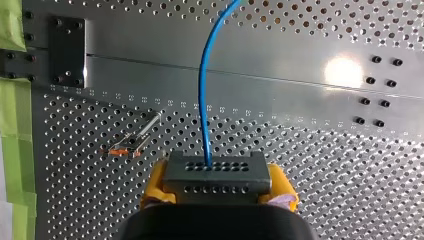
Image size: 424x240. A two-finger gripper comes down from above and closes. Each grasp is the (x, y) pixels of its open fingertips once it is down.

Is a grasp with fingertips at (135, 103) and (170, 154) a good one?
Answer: No

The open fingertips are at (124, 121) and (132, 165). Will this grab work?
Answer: Yes

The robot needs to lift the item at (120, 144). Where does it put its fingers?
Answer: [[128, 126], [128, 161]]

